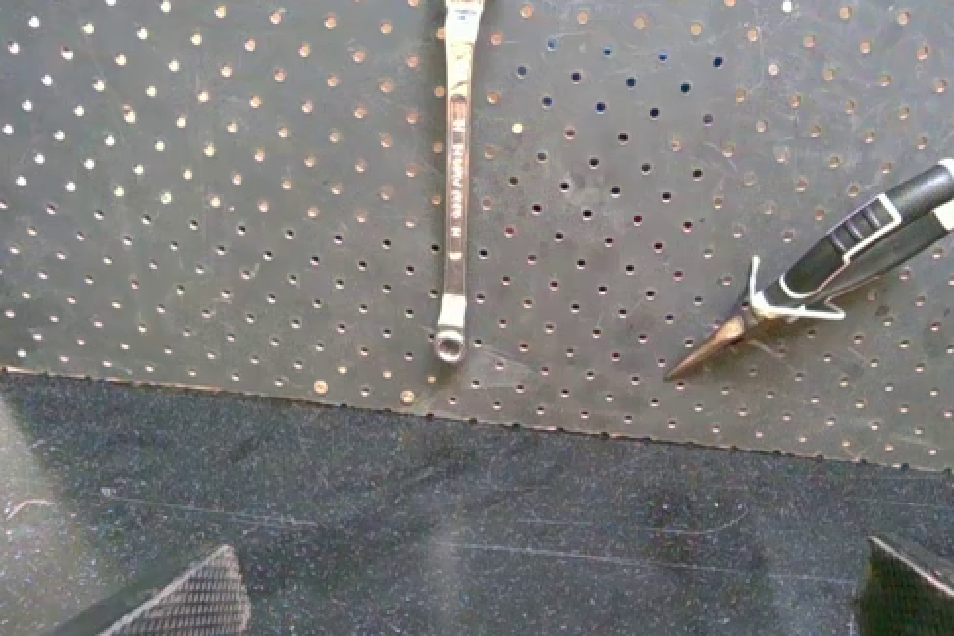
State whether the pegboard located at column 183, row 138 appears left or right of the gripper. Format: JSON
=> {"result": "left"}
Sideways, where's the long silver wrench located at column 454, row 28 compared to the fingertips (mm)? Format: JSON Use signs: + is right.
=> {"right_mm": -50}
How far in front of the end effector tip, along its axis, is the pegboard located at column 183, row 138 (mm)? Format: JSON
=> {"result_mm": 251}
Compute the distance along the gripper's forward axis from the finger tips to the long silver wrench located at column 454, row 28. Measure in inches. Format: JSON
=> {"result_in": 9.2}
